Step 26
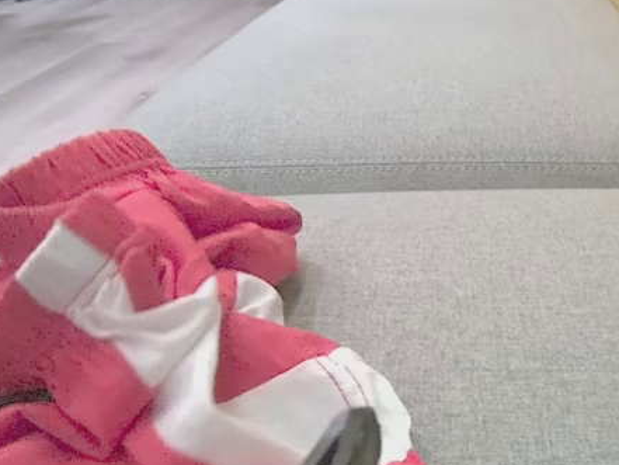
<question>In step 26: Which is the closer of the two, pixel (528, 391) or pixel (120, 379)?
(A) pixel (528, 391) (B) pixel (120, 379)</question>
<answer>B</answer>
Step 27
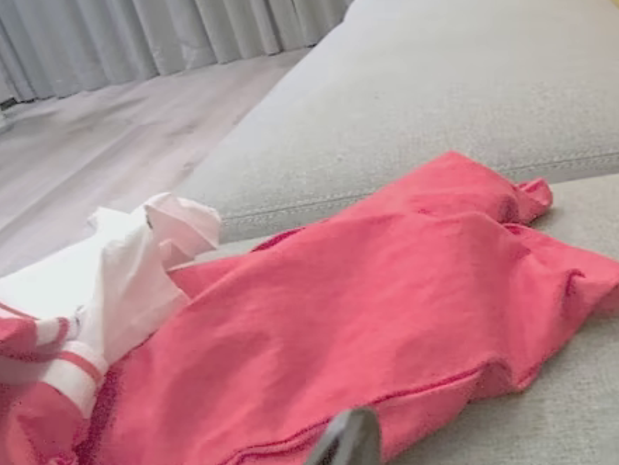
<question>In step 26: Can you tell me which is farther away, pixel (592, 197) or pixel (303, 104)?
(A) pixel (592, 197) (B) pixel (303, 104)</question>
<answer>B</answer>
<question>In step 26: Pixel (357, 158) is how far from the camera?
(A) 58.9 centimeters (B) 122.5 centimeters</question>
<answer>A</answer>
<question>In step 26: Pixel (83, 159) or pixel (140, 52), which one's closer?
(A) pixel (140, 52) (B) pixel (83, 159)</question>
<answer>B</answer>
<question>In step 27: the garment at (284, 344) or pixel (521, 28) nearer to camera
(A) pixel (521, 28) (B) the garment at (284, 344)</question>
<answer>B</answer>
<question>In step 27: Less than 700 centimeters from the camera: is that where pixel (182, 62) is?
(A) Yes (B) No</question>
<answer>A</answer>
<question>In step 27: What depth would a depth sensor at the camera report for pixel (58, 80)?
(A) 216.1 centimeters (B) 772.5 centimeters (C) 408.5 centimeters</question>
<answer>C</answer>
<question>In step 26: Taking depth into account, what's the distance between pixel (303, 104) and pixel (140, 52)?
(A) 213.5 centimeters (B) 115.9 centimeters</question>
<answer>A</answer>
